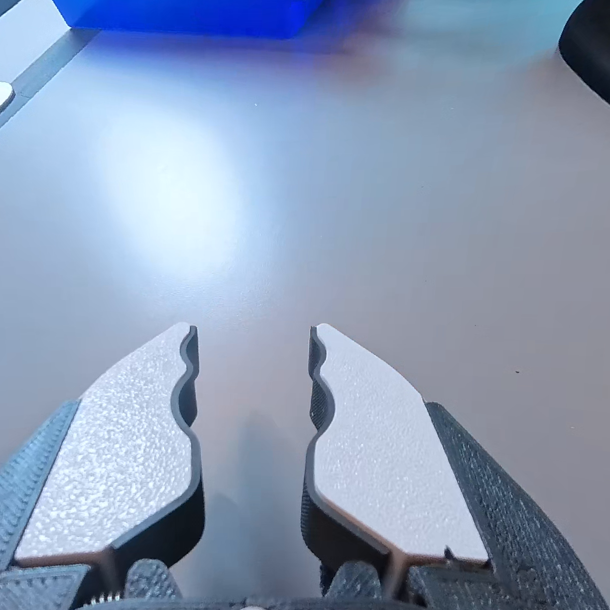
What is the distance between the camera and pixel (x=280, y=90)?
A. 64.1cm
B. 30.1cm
B. 30.1cm

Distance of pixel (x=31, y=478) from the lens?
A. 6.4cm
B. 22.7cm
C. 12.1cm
A. 6.4cm

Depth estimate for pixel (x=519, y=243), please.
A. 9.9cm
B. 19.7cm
B. 19.7cm

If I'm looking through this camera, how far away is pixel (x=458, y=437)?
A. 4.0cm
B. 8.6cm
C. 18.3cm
B. 8.6cm

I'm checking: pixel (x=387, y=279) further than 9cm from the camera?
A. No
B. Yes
B. Yes

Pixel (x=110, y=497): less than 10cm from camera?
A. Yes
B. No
A. Yes

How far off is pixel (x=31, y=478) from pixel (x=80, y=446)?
1.0cm

